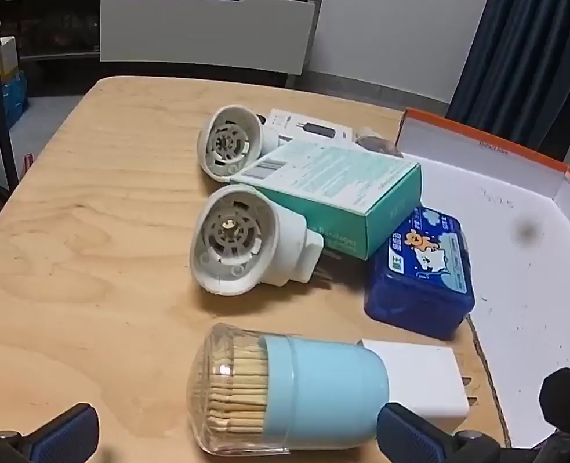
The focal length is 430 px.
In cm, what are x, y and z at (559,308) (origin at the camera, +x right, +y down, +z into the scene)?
(21.2, 4.8, 28.0)

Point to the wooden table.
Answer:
(56, 272)

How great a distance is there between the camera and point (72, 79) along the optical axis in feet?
4.64

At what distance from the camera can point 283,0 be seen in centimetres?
107.9

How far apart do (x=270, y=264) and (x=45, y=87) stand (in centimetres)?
151.3

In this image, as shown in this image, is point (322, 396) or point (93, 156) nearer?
point (322, 396)

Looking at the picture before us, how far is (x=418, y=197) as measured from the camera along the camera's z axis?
260 mm

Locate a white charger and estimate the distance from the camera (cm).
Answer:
(421, 380), 17.3 cm

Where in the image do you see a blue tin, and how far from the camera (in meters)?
(424,272), 0.223 meters

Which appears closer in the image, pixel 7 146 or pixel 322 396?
pixel 322 396

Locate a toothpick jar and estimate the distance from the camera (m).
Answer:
[282,391], 0.134 m

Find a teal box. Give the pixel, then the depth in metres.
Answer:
(334, 191), 0.231 metres

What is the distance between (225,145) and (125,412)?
0.619ft

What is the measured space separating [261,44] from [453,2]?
0.91 meters

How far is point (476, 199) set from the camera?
1.249ft

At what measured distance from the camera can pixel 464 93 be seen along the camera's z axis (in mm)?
1578

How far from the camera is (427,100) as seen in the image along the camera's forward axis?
179.1 centimetres

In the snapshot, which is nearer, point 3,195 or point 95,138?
point 95,138

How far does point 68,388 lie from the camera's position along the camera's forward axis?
16.0 cm

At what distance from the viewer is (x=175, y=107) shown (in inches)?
16.30

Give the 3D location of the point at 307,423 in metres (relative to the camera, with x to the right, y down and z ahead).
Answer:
(0.009, 0.064, 0.135)

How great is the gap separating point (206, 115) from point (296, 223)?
0.765ft
